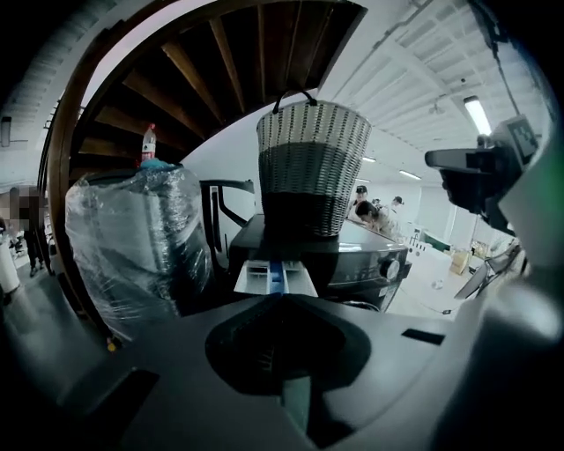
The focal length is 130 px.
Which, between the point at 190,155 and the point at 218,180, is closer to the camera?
the point at 218,180

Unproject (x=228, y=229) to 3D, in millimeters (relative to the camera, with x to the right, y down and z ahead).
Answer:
(-489, 27, 1195)

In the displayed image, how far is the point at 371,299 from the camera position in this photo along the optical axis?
0.384m

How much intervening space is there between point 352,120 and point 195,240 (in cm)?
83.1

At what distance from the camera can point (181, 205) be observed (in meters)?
0.489

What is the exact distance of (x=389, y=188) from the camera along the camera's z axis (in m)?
4.621

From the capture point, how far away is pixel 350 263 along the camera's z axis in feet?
1.109

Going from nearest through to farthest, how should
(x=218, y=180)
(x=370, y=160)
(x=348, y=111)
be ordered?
(x=348, y=111)
(x=218, y=180)
(x=370, y=160)

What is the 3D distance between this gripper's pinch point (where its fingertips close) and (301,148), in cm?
37.9

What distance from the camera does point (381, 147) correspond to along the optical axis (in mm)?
2892

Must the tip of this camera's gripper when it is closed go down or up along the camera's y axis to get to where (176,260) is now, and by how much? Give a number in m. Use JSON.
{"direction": "down", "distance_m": 0.088}

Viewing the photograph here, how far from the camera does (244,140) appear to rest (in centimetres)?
146.2

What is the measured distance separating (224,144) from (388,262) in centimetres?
190.0

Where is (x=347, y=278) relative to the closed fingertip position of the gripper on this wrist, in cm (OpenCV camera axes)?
(18.4, 9.8, 23.7)

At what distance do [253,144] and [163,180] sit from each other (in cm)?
141.4

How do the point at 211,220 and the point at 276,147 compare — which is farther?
the point at 211,220

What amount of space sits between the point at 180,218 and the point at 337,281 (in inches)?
24.78

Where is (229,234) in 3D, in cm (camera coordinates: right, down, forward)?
(-48.6, 7.8, 120.7)

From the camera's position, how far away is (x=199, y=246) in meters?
0.671

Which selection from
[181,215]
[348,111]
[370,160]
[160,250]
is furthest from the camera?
[370,160]

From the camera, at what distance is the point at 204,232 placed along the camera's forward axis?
0.770m

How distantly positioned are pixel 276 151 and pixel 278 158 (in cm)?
2.9

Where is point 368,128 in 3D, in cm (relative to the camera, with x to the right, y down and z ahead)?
(29.8, -33.5, 34.2)

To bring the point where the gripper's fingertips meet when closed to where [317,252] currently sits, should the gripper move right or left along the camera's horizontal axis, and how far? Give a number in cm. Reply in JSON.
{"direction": "right", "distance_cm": 8.4}

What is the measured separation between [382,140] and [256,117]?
3167 mm

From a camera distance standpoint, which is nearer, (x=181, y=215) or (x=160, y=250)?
(x=160, y=250)

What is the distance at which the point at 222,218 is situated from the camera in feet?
3.820
